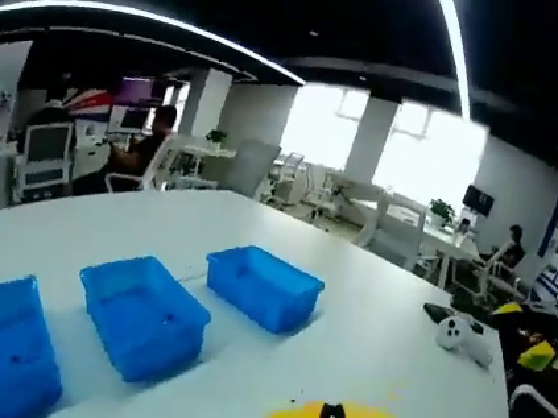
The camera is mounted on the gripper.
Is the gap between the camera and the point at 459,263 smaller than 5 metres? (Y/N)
Y
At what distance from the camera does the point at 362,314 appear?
0.47 metres
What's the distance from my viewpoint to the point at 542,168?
2.75 metres
